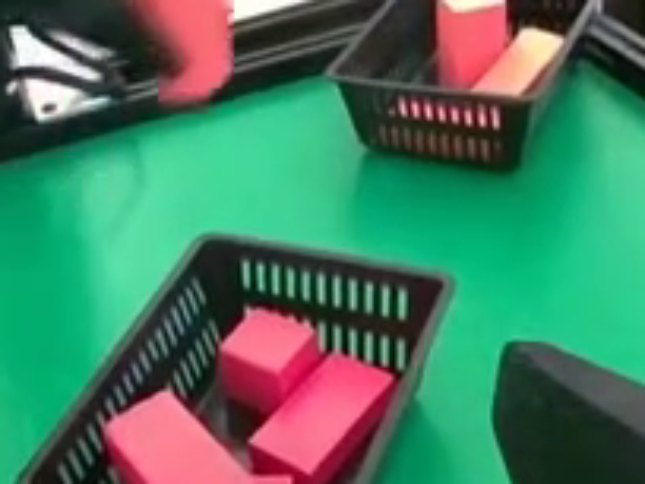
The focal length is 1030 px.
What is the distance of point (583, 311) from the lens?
474 millimetres

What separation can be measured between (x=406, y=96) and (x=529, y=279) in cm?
11.6

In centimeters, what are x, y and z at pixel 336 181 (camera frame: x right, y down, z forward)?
(0.5, -3.3, 56.6)

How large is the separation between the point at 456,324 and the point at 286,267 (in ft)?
0.275

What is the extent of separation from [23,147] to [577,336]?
1.124 feet

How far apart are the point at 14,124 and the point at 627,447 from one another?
57.5cm

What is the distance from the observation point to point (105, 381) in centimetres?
37.9

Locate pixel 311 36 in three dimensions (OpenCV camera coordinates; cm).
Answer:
(-0.9, -13.4, 67.4)

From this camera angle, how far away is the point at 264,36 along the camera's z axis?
684mm

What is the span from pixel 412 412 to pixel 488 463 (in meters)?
0.037

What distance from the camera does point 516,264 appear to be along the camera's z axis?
50.2 cm

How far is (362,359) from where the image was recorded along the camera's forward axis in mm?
442

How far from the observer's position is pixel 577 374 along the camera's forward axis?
100 millimetres

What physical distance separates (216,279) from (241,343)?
3.8 cm

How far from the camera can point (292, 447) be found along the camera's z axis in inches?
15.54

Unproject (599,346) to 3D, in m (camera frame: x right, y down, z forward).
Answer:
(0.111, 0.043, 0.456)

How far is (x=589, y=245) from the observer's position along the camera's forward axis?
509mm

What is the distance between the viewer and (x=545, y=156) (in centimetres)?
56.9
